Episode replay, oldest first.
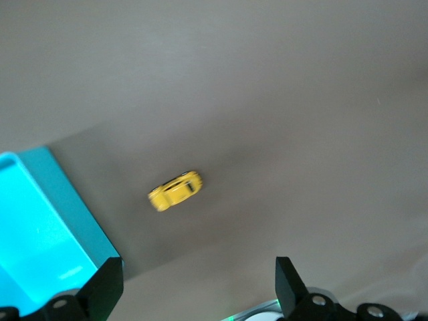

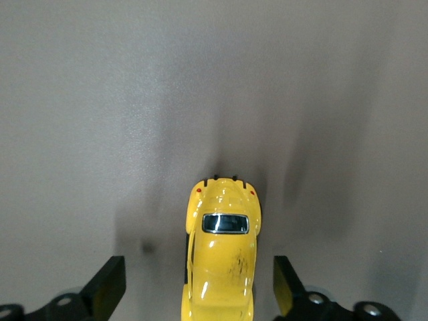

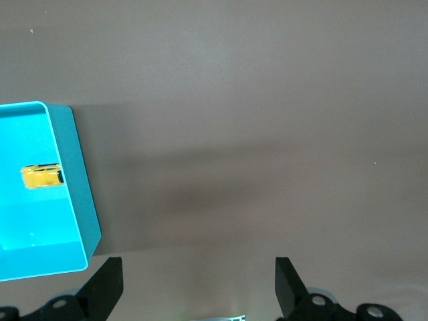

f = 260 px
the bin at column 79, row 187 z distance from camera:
50.3 cm
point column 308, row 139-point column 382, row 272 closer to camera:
point column 308, row 139
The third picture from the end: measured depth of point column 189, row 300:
63.1 cm
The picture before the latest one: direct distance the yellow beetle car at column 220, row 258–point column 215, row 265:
0.5 cm
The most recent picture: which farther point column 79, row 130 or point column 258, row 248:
point column 258, row 248
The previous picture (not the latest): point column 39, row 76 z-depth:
15.8 cm
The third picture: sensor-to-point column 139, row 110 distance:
52.8 cm
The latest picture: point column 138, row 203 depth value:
57.9 cm
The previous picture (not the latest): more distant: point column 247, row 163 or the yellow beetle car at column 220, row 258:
point column 247, row 163
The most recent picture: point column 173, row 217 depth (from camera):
59.3 cm
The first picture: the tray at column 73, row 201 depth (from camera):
49.5 cm
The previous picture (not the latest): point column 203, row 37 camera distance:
15.8 cm
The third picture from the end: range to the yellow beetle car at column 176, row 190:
49.9 cm
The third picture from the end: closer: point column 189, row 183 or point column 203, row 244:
point column 189, row 183
